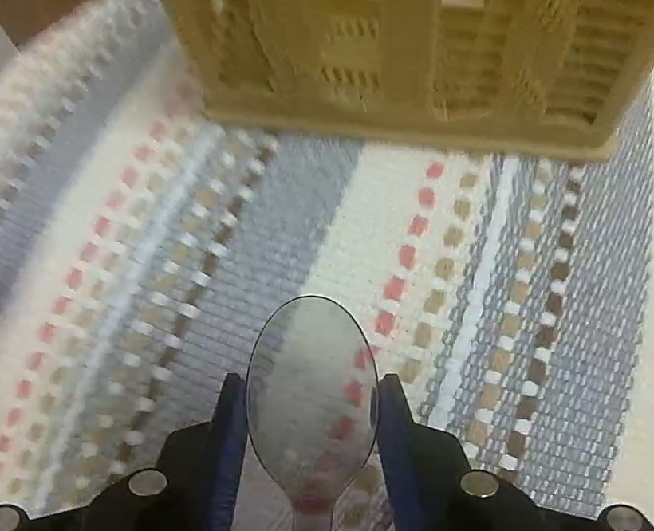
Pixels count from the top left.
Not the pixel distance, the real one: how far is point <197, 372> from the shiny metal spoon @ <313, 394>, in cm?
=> 4.3 cm
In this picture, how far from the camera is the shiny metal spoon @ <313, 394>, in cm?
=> 16.0 cm
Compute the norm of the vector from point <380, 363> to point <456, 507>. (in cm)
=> 9.0 cm
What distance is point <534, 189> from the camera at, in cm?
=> 18.3 cm
